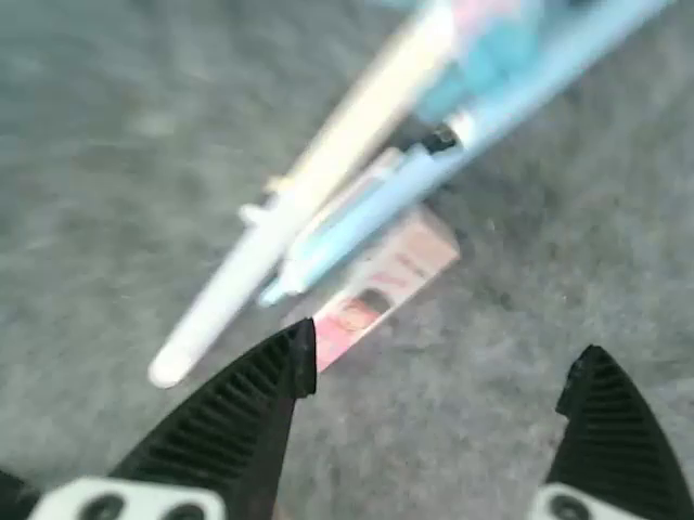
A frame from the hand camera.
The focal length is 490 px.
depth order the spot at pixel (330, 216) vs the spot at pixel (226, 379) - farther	The spot at pixel (330, 216).
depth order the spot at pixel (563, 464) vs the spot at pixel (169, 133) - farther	The spot at pixel (169, 133).
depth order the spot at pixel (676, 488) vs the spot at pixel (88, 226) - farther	The spot at pixel (88, 226).
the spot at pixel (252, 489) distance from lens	83 millimetres.
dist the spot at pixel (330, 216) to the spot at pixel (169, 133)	49 millimetres.
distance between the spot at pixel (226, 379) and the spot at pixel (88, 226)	76 millimetres.
